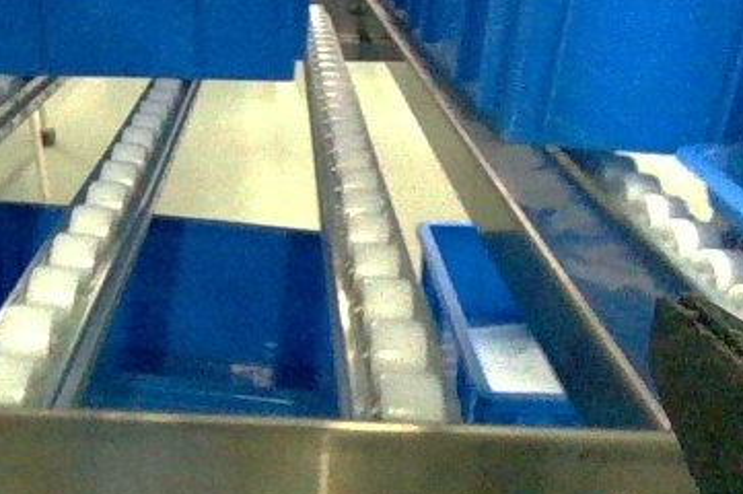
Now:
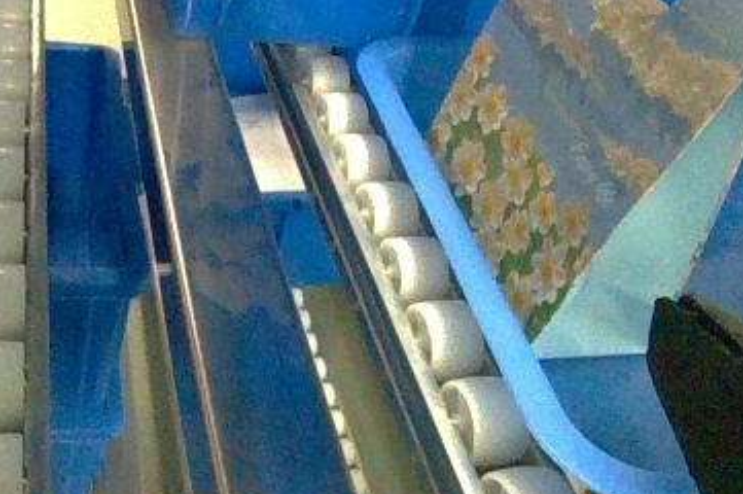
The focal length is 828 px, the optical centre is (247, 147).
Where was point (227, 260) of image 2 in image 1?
[594, 265]
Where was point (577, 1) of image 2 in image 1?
out of view
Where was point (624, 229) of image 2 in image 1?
out of view
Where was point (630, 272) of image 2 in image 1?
out of view
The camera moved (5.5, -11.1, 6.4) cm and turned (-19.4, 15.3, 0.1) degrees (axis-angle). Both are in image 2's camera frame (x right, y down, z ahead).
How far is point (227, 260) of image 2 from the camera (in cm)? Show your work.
Match in image 1: (594, 265)
Lens distortion: small
Corrected for the turn = (594, 265) rotated by (19.4, -15.3, -0.1) degrees = (355, -19)
Parallax in y = -19 - 260 = -279 px
Pixels from centre = -19 - 147 = -166 px
Depth = (focal length × move down - pixels from centre × move ahead) / parallax = (828 × (-11.1) - (-166) × 6.4) / (-279) = (-9190.8 - (-1062.4)) / (-279) = -8128.4 / (-279) = 29.1 cm
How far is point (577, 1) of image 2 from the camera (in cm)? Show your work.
Match in image 1: out of view, so can't triangulate
Estimated depth ≈ 29.6 cm
